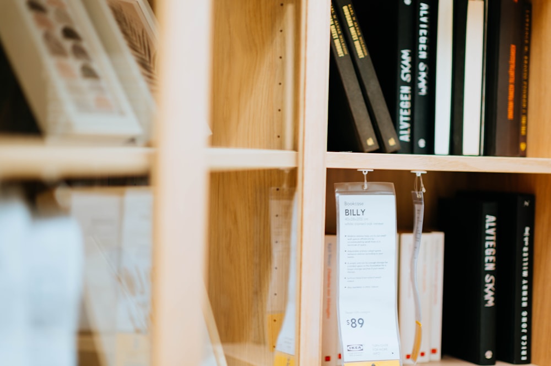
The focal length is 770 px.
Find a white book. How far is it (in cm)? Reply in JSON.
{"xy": [436, 293], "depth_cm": 116.6}
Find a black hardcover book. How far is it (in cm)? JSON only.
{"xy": [346, 100], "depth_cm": 102.6}
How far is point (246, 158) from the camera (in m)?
0.892
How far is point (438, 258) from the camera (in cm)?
116.9
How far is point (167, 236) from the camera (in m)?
0.716
